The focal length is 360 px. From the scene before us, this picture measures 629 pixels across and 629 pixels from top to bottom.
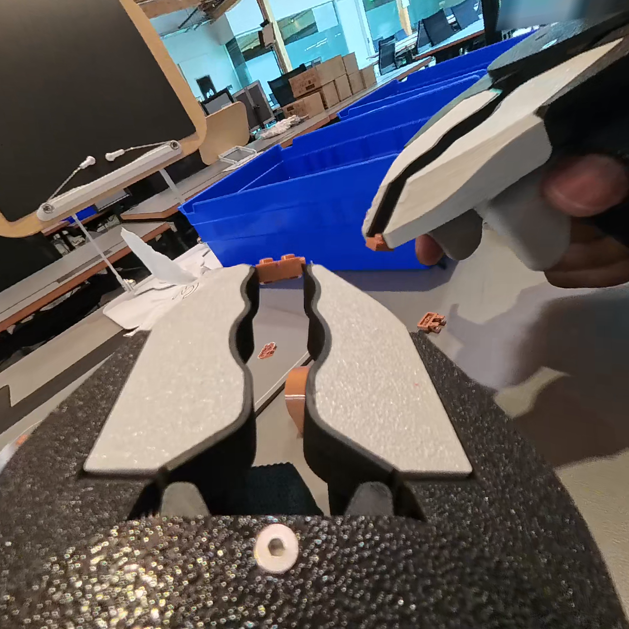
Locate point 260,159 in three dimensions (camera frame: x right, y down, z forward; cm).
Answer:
(-8.0, -22.2, 50.6)

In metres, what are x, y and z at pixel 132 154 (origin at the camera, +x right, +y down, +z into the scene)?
(-0.260, -0.227, 0.484)

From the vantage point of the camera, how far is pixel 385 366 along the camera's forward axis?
86mm

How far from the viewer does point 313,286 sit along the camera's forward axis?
11.4cm

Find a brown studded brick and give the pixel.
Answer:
(280, 269)

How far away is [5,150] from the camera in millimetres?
411

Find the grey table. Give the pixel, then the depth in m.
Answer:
[506,336], 0.227 m

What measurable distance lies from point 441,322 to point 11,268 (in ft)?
9.26

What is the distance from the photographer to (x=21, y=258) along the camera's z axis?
2179 millimetres

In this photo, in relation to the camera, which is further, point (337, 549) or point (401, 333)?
point (401, 333)

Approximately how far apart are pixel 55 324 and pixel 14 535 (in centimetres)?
200.0

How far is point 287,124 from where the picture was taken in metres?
2.35

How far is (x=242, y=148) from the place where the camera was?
1.94 metres

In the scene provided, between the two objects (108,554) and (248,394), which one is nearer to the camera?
(108,554)

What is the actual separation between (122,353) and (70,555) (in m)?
0.04

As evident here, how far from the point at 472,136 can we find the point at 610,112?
0.127 ft

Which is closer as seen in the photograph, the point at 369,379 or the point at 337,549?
the point at 337,549

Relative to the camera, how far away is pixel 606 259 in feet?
0.56

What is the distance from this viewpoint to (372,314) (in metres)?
0.10
